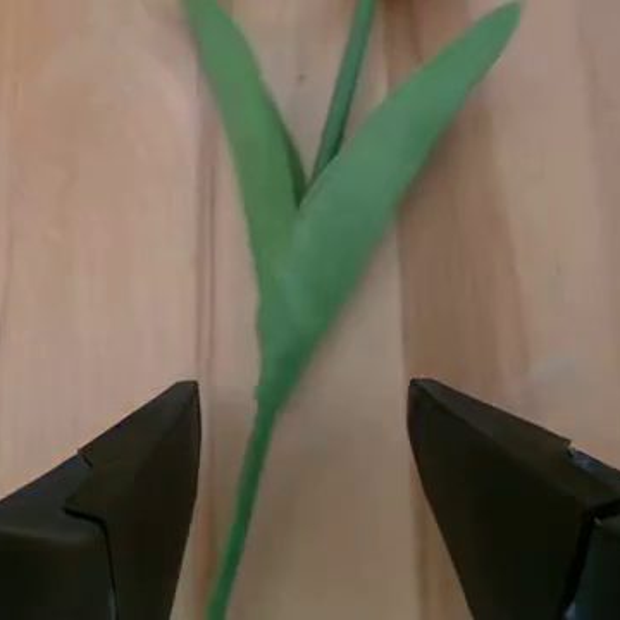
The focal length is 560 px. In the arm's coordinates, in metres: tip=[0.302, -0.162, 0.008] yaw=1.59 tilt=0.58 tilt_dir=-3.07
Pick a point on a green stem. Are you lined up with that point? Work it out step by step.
Green stem: at (341, 117)
Spot straight below the gripper: (298, 416)
Gap right in the picture ≈ 0.012 m
Gap up in the picture ≈ 0.070 m
Picture right, in the arm's axes = (cos(yaw), sin(yaw)) = (cos(1.59), sin(1.59)) = (-0.019, 1.000)
Picture up, in the arm's axes = (-sin(yaw), cos(yaw)) = (-1.000, -0.019)
Move = gap right × picture right + gap up × picture up = 0.012 × (-0.019, 1.000) + 0.070 × (-1.000, -0.019) = (-0.070, 0.011) m
Target = tip + move = (0.302, -0.162) + (-0.070, 0.011) = (0.232, -0.151) m
Length of the move = √((-0.070)² + 0.011²) = 0.071 m
Lined up (within 0.02 m)? 0.071 ≥ 0.02, so no
